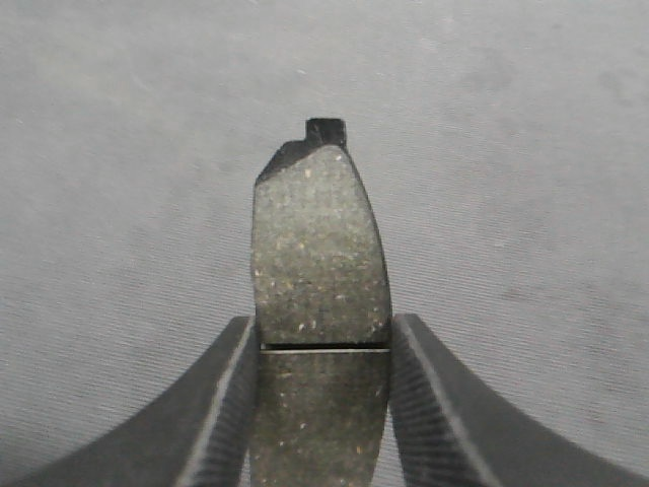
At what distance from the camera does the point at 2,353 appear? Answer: About 12.3 in
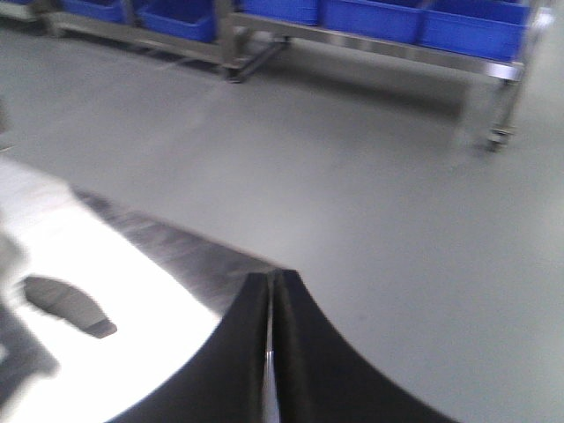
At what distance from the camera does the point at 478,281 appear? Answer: About 54.8 in
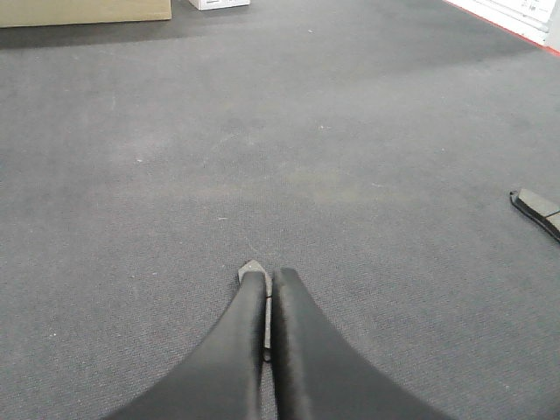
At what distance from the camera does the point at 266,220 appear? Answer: About 19.6 in
